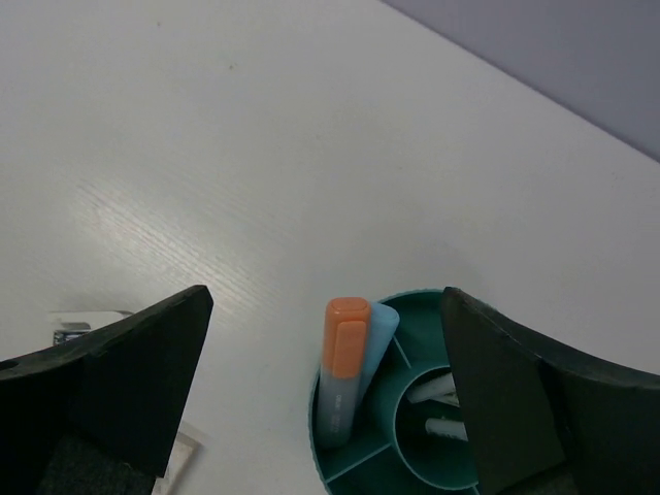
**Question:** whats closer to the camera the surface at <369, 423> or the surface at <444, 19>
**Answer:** I'd say the surface at <369, 423>.

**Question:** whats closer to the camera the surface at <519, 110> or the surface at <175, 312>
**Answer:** I'd say the surface at <175, 312>.

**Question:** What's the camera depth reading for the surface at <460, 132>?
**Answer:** It's roughly 37.8cm from the lens.

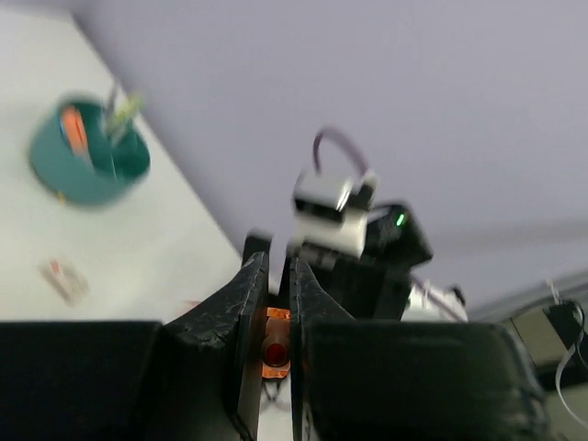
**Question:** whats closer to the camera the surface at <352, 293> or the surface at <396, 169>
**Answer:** I'd say the surface at <352, 293>.

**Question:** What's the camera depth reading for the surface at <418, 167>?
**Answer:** It's roughly 71.8cm from the lens.

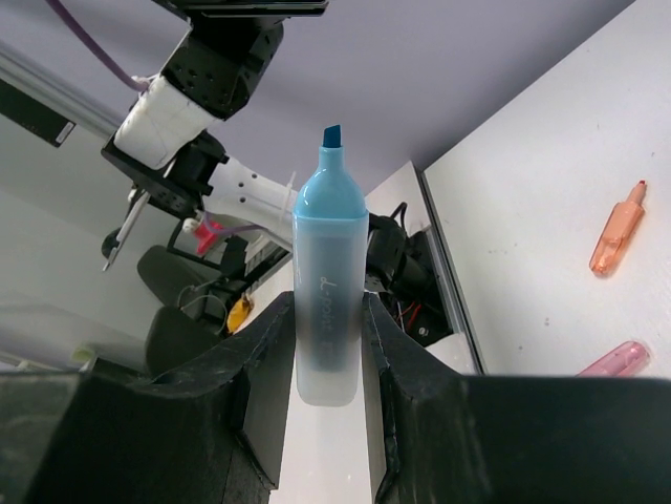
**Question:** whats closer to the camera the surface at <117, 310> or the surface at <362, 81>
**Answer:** I'd say the surface at <362, 81>.

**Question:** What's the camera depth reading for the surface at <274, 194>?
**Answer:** It's roughly 51.1cm from the lens.

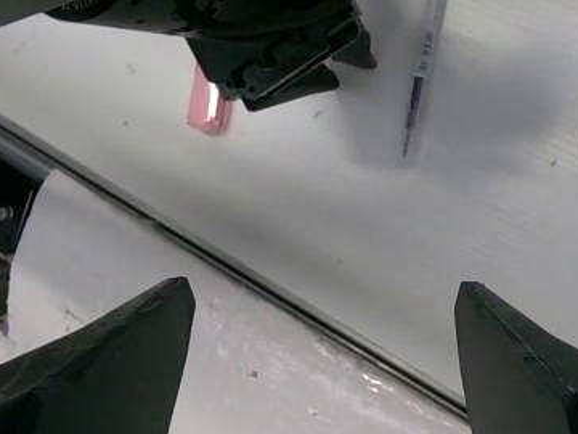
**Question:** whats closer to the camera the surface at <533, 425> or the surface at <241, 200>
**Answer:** I'd say the surface at <533, 425>.

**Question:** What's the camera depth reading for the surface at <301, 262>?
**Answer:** It's roughly 40.0cm from the lens.

